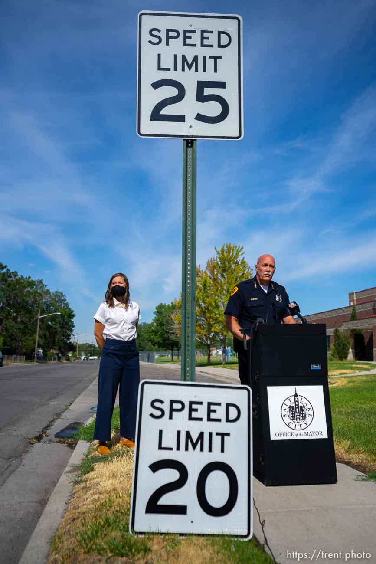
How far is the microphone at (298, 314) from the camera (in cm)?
459.2
